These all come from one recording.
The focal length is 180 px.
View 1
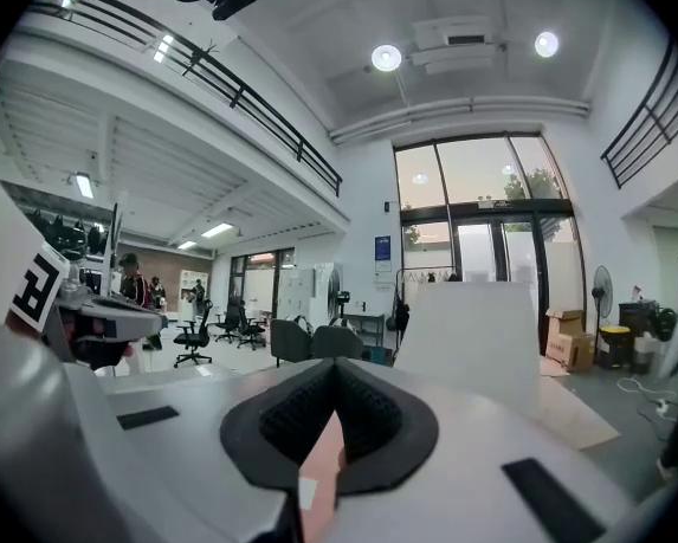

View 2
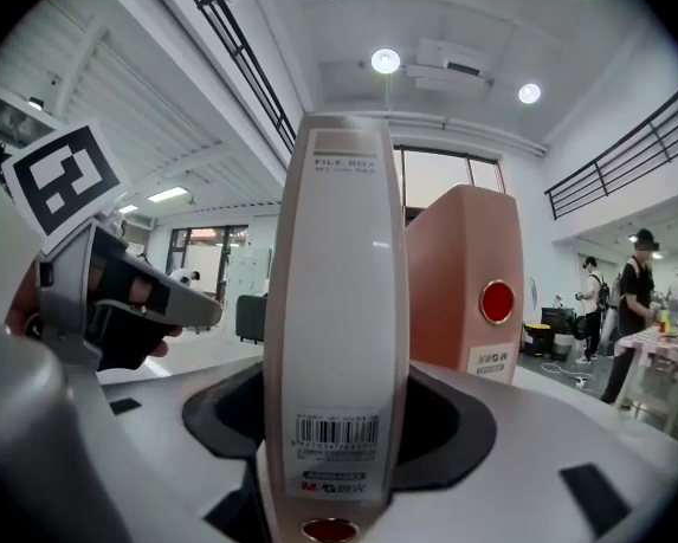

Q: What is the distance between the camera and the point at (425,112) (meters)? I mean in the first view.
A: 2.73 m.
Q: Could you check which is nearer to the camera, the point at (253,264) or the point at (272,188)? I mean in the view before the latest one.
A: The point at (272,188).
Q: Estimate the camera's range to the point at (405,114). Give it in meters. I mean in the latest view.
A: 2.99 m.
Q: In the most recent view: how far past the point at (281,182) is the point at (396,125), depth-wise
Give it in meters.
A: 0.98 m.
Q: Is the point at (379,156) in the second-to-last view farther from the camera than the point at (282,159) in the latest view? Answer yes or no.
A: Yes.
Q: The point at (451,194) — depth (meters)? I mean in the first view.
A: 2.97 m.
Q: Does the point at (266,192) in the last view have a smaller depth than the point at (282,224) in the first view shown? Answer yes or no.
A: Yes.
